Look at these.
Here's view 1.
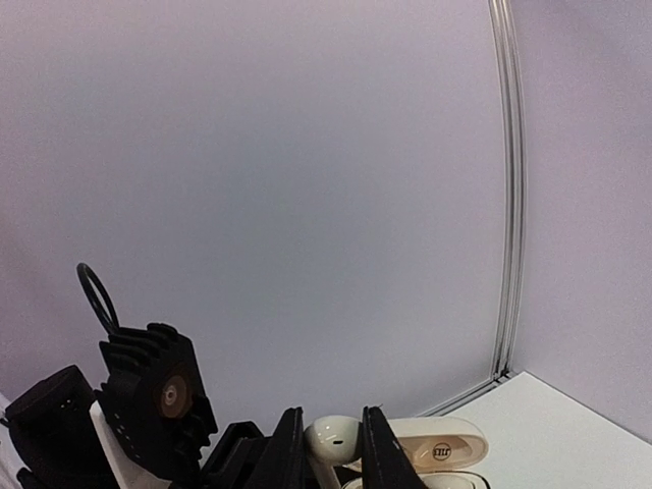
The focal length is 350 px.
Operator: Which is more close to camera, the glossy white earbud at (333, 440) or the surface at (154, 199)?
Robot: The glossy white earbud at (333, 440), by the look of it.
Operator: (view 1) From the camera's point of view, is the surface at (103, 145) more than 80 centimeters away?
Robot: nope
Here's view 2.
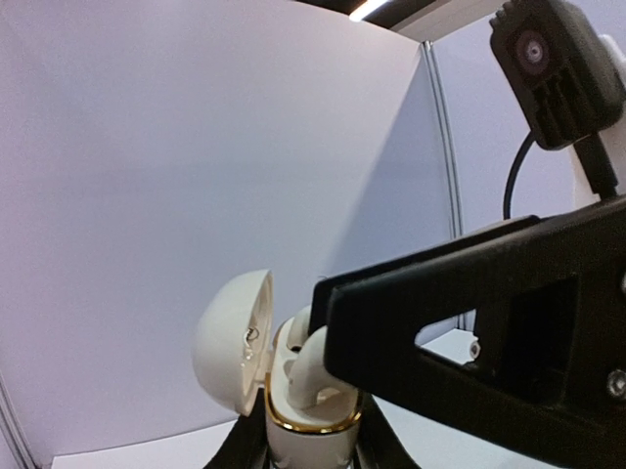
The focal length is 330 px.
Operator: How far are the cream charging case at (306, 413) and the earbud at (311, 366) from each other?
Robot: About 1.0 centimeters, straight-line.
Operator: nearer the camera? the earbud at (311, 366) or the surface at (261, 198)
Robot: The earbud at (311, 366), it seems.
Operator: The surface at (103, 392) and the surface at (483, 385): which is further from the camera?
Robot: The more distant is the surface at (103, 392).
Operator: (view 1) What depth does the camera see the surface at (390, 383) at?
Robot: Looks like 59.1 centimeters.
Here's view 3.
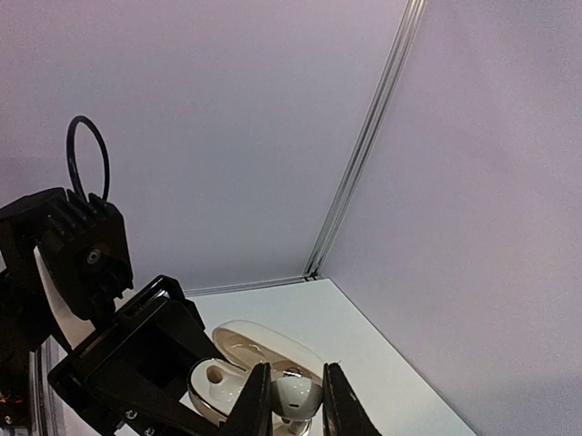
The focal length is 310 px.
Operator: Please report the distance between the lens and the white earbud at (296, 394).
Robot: About 8.2 centimeters from the camera.
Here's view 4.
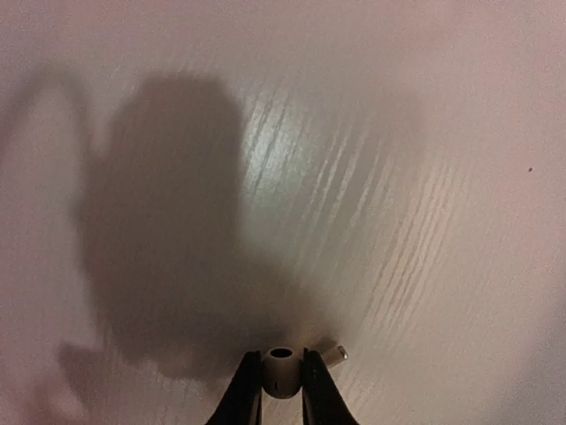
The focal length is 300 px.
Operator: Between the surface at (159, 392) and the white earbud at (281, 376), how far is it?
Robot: Around 5.1 centimeters, point to point.
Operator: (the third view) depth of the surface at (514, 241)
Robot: It's 48.0 centimeters away.
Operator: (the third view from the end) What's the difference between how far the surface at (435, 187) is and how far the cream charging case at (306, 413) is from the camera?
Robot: The surface at (435, 187) is farther by 87.5 centimeters.
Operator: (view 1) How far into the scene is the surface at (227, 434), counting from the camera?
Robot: The surface at (227, 434) sits about 15.5 centimeters away.
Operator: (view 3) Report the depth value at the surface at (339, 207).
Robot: Estimated at 83.8 centimeters.
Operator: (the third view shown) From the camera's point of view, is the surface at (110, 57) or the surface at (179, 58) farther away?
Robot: I'd go with the surface at (179, 58).
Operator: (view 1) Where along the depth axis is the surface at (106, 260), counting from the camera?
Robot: Approximately 37.6 centimeters.
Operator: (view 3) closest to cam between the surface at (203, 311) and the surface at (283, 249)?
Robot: Going with the surface at (203, 311).
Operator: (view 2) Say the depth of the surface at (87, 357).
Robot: The depth is 46.7 centimeters.
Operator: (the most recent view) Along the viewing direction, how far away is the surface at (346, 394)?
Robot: I'd say 10.9 centimeters.
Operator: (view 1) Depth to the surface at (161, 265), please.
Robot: The depth is 40.7 centimeters.
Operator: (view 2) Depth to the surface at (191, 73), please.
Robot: It's about 57.3 centimeters away.
